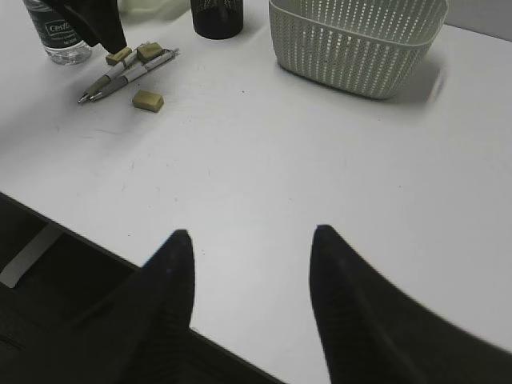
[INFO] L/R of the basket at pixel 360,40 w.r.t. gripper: right
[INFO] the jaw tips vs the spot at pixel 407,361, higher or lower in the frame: higher
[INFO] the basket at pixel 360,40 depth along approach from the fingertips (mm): 367
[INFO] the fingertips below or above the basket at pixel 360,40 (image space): below
